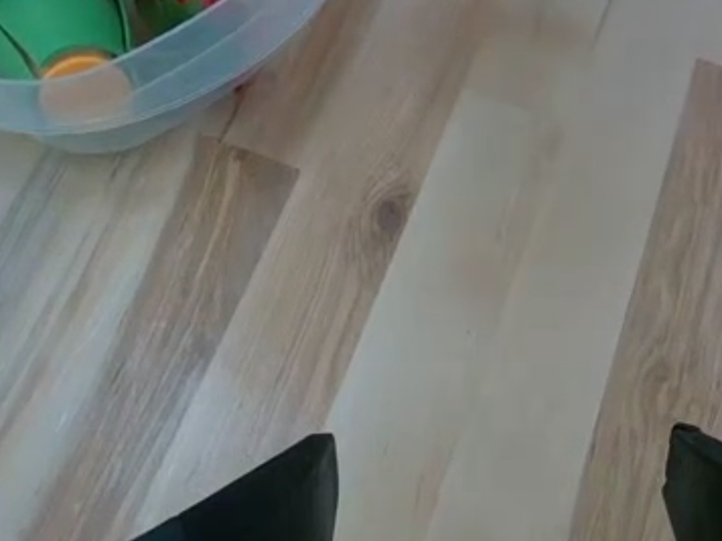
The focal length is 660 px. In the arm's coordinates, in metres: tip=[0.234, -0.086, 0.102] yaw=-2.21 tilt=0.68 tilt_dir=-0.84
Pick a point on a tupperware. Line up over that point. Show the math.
Tupperware: at (88, 82)
Where the gripper would land: (414, 507)
Offset right in the image ≈ -0.104 m
Offset up in the image ≈ 0.120 m
Image right, in the arm's axes = (cos(yaw), sin(yaw)) = (cos(-2.21), sin(-2.21)) = (-0.597, -0.803)
Image up, in the arm's axes = (-sin(yaw), cos(yaw)) = (0.803, -0.597)
Move = offset right × image right + offset up × image up = -0.104 × (-0.597, -0.803) + 0.120 × (0.803, -0.597) = (0.158, 0.012) m
Target = tip + move = (0.234, -0.086) + (0.158, 0.012) = (0.392, -0.074) m
Distance to move = √(0.158² + 0.012²) = 0.158 m
Lined up to begin with (within 0.02 m)? 0.158 ≥ 0.02, so no
